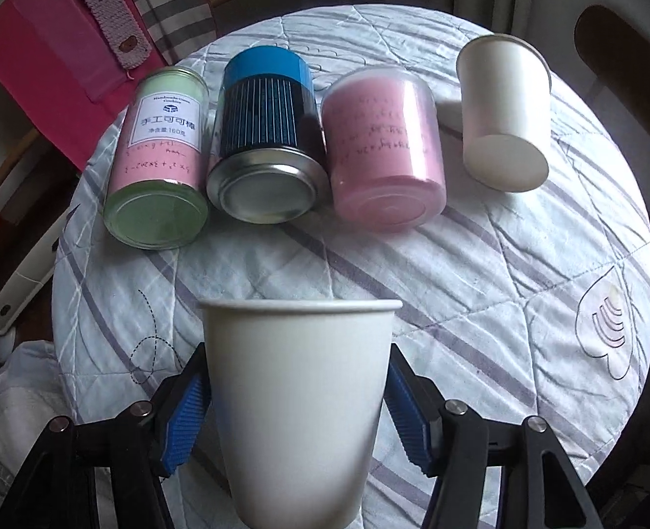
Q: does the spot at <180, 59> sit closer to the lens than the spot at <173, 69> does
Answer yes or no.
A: No
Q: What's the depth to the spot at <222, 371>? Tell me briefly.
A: It's roughly 3.3in from the lens.
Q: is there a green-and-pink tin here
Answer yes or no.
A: Yes
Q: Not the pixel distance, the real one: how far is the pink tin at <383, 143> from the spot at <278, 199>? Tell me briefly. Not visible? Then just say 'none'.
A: Somewhere around 2.4in.
